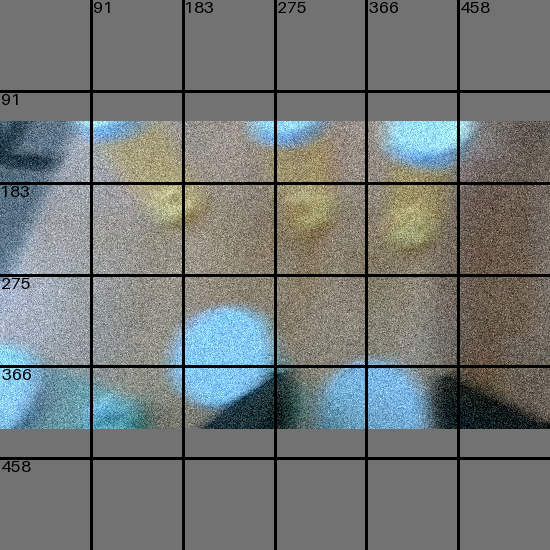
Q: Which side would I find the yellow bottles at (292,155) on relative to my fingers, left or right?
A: Left!
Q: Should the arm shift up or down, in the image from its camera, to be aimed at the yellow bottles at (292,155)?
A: Up, in the image.
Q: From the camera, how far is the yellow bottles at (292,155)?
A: About 13.8 cm from the camera.
